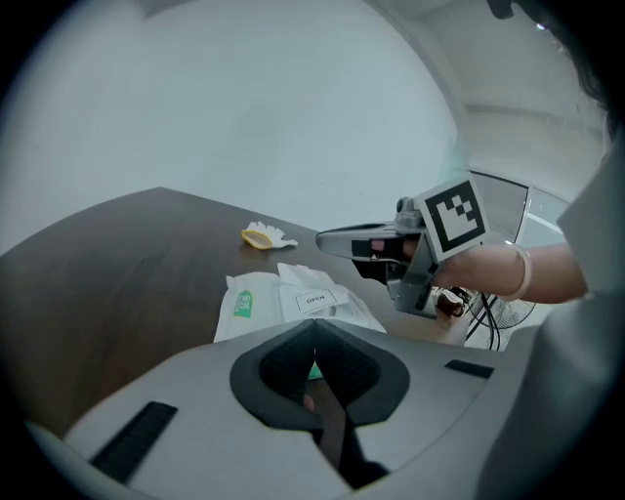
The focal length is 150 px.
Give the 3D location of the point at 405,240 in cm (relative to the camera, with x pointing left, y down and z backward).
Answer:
(-10.1, -1.0, -14.7)

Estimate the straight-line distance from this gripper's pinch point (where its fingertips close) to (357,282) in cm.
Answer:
28.9

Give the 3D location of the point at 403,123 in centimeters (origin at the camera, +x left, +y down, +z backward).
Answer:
(-64.2, -90.6, -76.6)

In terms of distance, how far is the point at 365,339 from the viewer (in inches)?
2.95

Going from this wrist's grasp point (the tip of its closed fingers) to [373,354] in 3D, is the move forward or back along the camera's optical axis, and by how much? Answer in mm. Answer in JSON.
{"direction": "back", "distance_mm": 50}

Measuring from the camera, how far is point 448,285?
0.510 ft

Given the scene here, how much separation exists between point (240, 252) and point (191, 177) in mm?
525

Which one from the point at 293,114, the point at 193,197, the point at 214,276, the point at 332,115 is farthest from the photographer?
the point at 332,115

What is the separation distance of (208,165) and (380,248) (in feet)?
2.356

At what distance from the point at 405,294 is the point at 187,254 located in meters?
0.332

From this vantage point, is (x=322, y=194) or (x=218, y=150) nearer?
(x=218, y=150)

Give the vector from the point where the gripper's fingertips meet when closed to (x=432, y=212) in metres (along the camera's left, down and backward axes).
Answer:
(-0.103, -0.089, -0.005)

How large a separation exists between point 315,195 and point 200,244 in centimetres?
64.0

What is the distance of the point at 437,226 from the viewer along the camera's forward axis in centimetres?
11.6

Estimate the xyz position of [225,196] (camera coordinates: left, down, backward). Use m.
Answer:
(0.401, -0.238, -0.585)

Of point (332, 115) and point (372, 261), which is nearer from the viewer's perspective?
point (372, 261)

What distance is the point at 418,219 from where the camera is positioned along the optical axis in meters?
0.136

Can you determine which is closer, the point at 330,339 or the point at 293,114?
the point at 330,339

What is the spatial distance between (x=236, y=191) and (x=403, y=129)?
1181 mm

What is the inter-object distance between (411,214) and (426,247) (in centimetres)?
4.0

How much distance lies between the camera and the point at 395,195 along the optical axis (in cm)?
103.1

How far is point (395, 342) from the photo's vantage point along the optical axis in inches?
2.58

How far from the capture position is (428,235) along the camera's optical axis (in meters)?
0.125

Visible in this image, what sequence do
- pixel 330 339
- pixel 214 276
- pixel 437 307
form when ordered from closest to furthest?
1. pixel 330 339
2. pixel 214 276
3. pixel 437 307

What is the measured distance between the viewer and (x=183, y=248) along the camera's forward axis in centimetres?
21.1

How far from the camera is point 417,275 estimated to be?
5.61 inches

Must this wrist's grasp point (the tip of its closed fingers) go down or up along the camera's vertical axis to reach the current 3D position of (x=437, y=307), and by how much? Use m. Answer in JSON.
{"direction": "down", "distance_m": 0.152}
